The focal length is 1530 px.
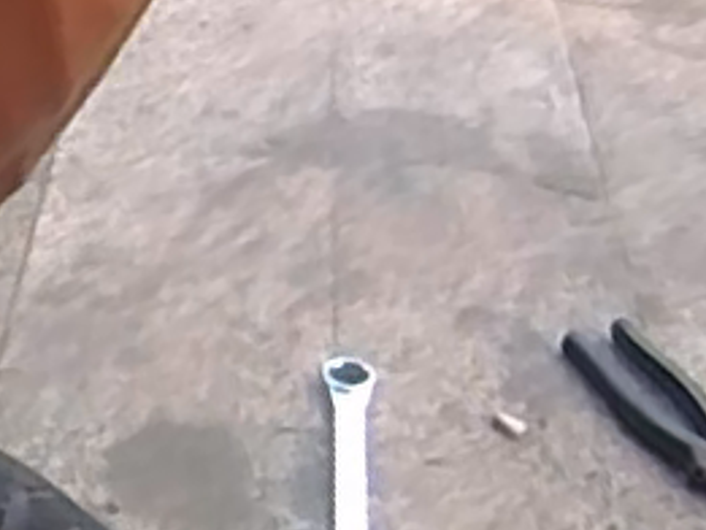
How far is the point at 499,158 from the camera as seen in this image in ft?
3.690

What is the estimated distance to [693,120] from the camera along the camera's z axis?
1.195 metres

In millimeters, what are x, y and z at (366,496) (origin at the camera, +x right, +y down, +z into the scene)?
(6, 123, 831)

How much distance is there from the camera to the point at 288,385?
35.35 inches

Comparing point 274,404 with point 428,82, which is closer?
point 274,404

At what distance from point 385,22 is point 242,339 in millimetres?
447

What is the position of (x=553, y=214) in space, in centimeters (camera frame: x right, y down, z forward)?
(13.9, -3.6, 108.8)

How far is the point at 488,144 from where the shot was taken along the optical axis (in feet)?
3.720

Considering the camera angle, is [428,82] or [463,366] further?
[428,82]

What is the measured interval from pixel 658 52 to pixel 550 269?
328 millimetres

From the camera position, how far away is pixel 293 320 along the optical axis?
94.7 cm

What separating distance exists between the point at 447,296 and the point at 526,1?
422 mm

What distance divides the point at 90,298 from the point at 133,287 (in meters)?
0.031

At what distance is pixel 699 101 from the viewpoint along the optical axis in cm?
122.0

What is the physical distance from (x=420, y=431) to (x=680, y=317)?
215mm

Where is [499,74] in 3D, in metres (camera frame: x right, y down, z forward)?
(0.114, -0.150, 1.213)

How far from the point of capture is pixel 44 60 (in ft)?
0.801

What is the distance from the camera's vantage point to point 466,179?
109.6 cm

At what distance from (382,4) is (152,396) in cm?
54.2

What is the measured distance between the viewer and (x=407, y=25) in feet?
4.200
